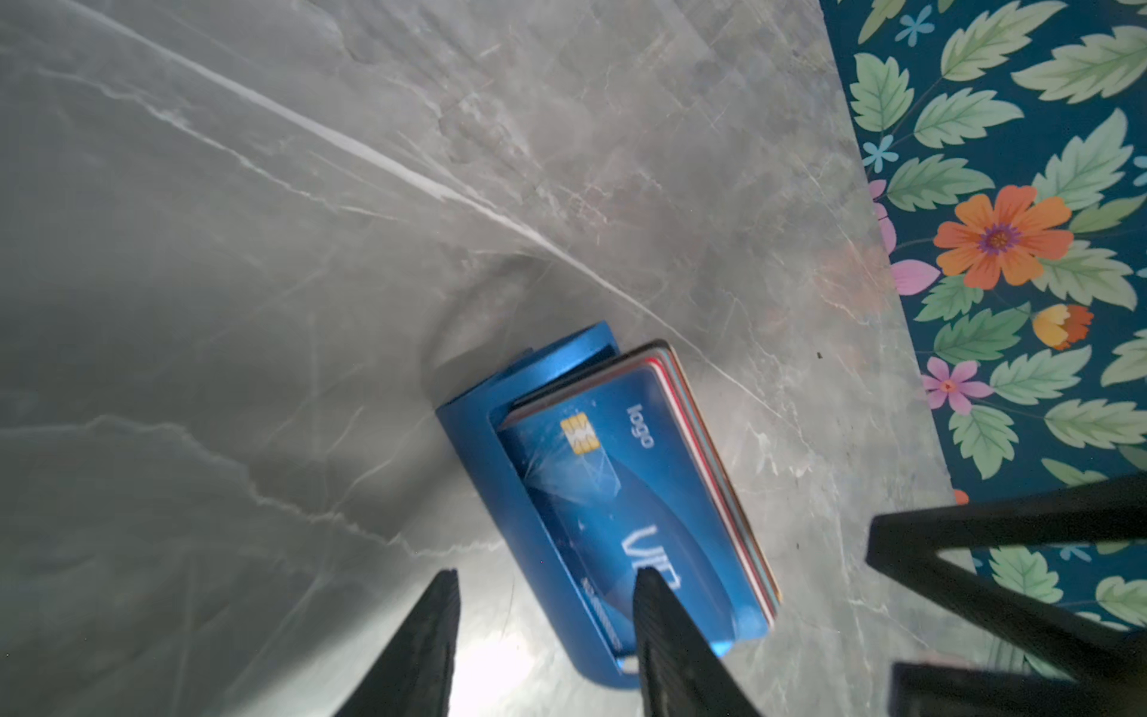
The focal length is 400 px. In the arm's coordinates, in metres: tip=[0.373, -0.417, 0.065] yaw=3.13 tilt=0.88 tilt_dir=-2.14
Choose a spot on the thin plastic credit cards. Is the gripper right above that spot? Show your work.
Thin plastic credit cards: pixel (626, 496)
Going straight down, the gripper lands at: (473, 558)
Gap right in the picture ≈ 0.029 m
Gap up in the picture ≈ 0.018 m
Picture right, in the arm's axes = (cos(yaw), sin(yaw)) = (cos(3.13), sin(3.13)) = (-1.000, 0.012)
Picture up, in the arm's axes = (-sin(yaw), cos(yaw)) = (-0.012, -1.000)
Move = gap right × picture right + gap up × picture up = 0.029 × (-1.000, 0.012) + 0.018 × (-0.012, -1.000) = (-0.029, -0.018) m
Target = tip + move = (0.373, -0.417) + (-0.029, -0.018) = (0.344, -0.435) m
Distance to move = √((-0.029)² + (-0.018)²) = 0.034 m
Lined up (within 0.02 m)? 0.034 ≥ 0.02, so no
